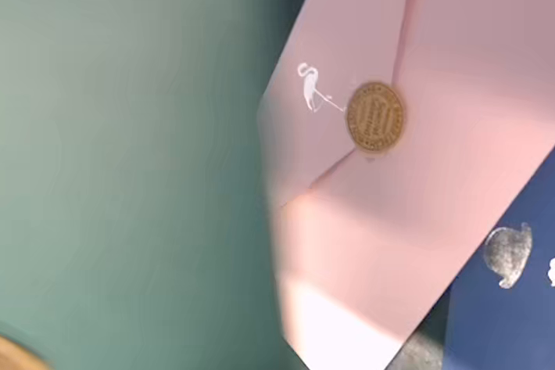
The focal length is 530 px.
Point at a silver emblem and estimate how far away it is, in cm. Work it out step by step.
Location: (508, 243)
Edges: (507, 227), (507, 289)
Apparent size = 289 - 227 = 62 px
Physical size ~ 2.1 cm
Distance from the camera = focal length * physical size / apparent size = 530 * 2.1 / 62 = 18.0 cm
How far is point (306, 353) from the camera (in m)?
0.250
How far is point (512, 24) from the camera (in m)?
0.172
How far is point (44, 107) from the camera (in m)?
0.065
